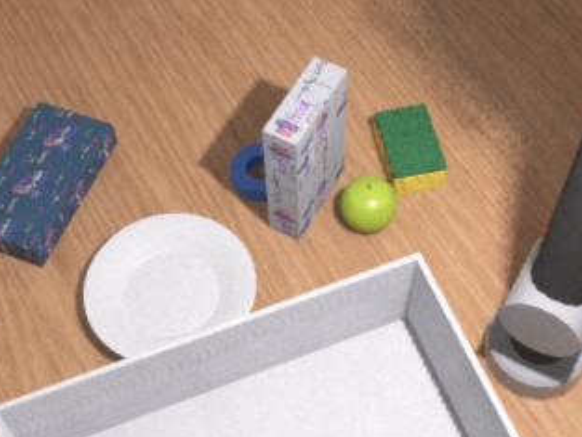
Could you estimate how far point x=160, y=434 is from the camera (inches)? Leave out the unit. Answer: 39.6
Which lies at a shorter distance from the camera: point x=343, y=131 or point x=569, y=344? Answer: point x=569, y=344
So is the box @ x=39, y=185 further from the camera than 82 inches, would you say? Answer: nope
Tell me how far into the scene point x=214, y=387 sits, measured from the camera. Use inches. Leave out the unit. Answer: 40.3
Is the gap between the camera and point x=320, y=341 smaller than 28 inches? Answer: nope
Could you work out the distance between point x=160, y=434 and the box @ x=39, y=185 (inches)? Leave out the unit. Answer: 11.9
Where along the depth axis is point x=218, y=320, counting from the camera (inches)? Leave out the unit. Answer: 41.7
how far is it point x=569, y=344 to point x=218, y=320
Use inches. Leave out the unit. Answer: 13.6
